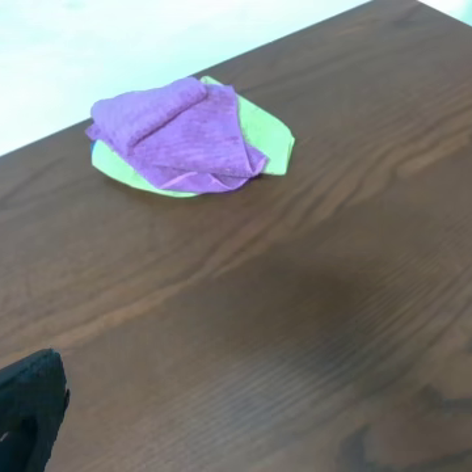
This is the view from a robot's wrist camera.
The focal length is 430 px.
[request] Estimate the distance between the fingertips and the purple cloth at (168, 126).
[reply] 40.2 cm
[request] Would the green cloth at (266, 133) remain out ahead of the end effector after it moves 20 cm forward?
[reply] yes
